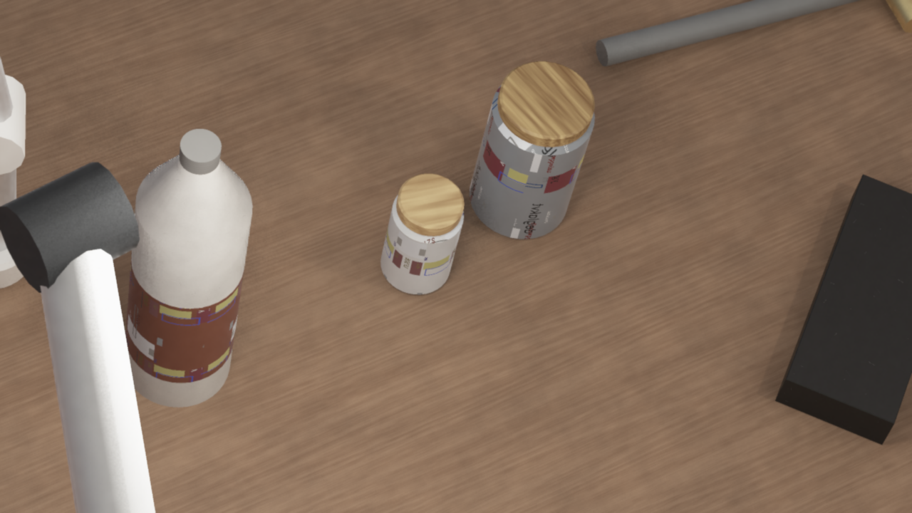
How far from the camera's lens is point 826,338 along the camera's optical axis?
225.0cm

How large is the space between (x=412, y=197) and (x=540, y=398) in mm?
203

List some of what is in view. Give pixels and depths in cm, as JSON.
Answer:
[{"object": "bottle", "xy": [187, 273], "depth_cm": 199.8}, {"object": "box", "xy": [859, 320], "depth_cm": 226.5}]

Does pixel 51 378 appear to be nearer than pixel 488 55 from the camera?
Yes

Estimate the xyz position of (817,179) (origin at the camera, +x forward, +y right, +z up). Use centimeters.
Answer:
(238.8, 32.6, 6.9)

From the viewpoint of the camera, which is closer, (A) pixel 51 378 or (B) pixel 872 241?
(A) pixel 51 378

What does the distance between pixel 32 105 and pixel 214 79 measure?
163 millimetres

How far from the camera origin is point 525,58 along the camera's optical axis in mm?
2415

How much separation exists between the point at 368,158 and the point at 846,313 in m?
0.437

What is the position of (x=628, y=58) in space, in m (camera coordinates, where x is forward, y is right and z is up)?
(2.415, 0.157, 0.181)

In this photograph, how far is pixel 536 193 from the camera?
7.352 feet

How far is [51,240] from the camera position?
158.4 centimetres

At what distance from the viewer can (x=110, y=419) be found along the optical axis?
1.586 metres

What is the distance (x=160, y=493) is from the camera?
2124mm

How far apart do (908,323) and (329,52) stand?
0.568 metres

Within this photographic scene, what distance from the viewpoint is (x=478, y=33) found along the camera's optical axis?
2.423 metres

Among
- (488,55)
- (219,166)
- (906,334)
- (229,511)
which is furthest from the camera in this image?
(488,55)

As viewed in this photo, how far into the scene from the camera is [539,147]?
219.2cm
